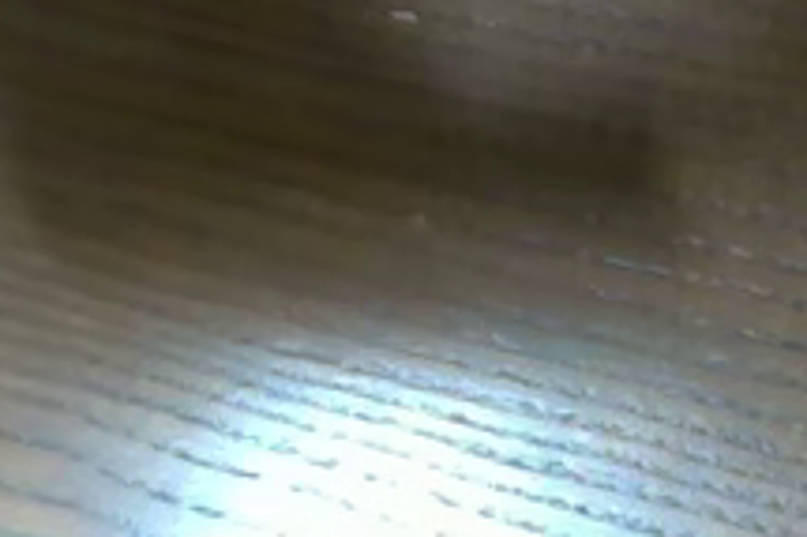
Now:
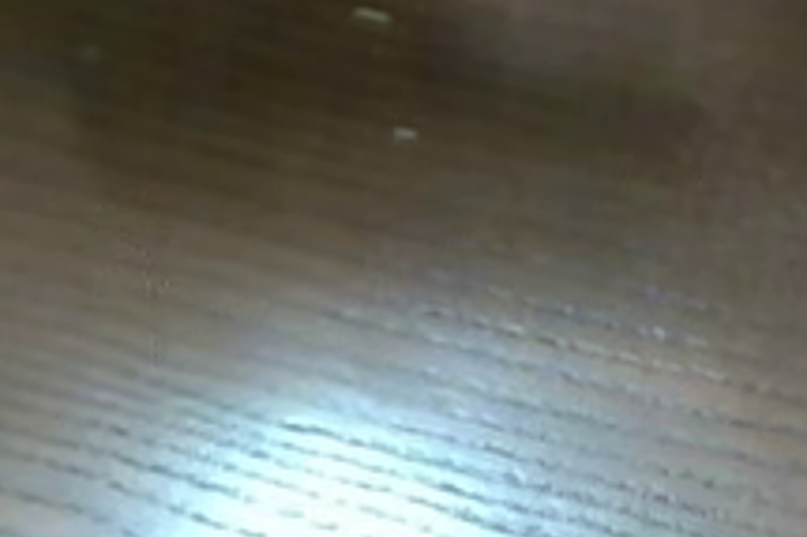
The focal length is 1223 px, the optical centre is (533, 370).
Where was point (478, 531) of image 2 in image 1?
[493, 473]
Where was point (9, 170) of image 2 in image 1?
out of view
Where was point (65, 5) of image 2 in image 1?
out of view
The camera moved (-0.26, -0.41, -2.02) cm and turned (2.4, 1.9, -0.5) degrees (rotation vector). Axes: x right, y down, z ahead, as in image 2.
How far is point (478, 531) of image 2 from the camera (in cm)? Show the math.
Match in image 1: (493, 473)
Lens distortion: small
With the camera's turn undone = (493, 473) rotated by (-2.4, -1.9, 0.5) degrees = (451, 524)
Parallax in x = 451 - 478 = -27 px
Pixels from centre = 451 - 533 = -82 px
Depth = (focal length * move right - pixels from centre * move ahead) / parallax = (1223 * (-0.26) - (-82) * (-2.02)) / (-27) = (-317.98 - 165.64) / (-27) = -483.62 / (-27) = 17.9 cm
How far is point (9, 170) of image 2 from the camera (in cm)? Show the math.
Match in image 1: out of view, so can't triangulate
Estimated depth ~ 18.7 cm
